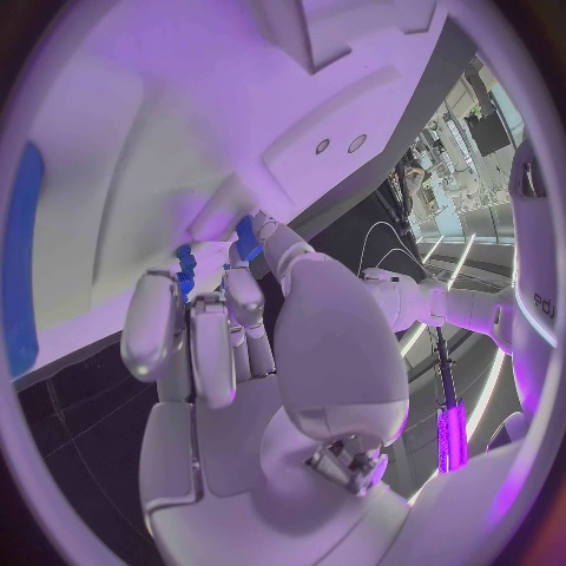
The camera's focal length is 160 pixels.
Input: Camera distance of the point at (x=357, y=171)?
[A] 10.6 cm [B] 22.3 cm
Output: [B]
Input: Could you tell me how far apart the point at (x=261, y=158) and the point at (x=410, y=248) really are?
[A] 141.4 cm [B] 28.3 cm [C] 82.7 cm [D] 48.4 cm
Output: [C]
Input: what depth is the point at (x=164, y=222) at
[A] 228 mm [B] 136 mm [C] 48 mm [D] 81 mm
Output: [D]
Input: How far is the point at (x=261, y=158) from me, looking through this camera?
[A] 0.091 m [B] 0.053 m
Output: [A]
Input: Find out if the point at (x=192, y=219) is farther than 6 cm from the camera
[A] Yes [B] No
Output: [A]
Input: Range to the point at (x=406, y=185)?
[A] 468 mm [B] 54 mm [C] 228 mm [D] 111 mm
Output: [A]
